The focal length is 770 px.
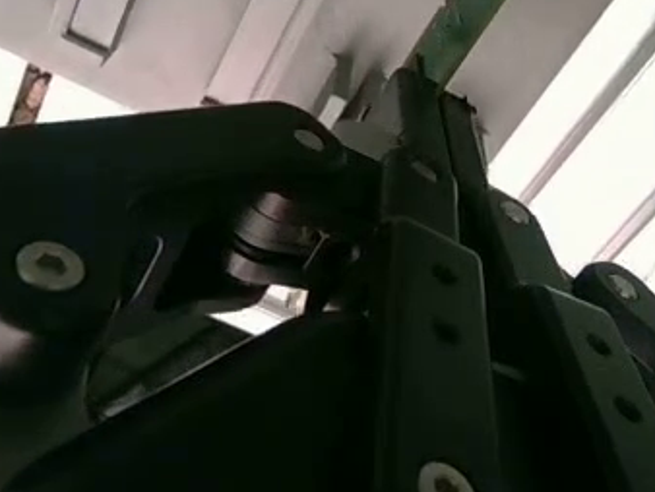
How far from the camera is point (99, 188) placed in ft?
0.291

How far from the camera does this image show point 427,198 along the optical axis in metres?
0.116

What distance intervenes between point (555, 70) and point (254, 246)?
5.65 inches

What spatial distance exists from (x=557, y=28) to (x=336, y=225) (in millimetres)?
132

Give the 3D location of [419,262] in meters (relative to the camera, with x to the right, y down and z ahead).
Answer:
(0.011, 0.002, 0.095)

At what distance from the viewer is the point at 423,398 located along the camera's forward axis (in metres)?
0.076

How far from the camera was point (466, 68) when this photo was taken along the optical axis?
0.736 ft

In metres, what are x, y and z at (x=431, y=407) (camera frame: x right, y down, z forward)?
(0.010, 0.015, 0.075)

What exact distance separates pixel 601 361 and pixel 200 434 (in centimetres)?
4.9

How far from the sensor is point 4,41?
0.767ft

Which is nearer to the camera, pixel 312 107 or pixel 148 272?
pixel 148 272

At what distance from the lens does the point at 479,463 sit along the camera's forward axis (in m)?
0.072

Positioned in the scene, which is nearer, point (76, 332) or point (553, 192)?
point (76, 332)

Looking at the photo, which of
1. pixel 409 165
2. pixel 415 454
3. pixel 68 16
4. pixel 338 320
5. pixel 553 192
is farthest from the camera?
pixel 553 192

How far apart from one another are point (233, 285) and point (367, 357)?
34 millimetres

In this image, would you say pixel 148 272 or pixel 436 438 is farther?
pixel 148 272

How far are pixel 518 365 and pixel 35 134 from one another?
0.217 feet

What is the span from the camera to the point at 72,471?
2.53 inches

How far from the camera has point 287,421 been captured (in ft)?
0.252

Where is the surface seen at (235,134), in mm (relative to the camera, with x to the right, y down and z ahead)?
(-13, -16, 109)

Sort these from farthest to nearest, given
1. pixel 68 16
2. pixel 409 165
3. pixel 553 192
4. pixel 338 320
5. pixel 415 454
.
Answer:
pixel 553 192
pixel 68 16
pixel 409 165
pixel 338 320
pixel 415 454

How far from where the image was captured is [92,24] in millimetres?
218
